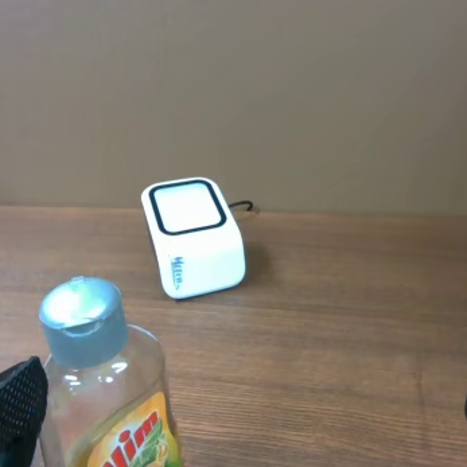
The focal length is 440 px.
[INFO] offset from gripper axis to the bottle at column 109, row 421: Left 6.1 cm, down 7.8 cm.
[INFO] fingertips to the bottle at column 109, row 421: 11.5 cm.
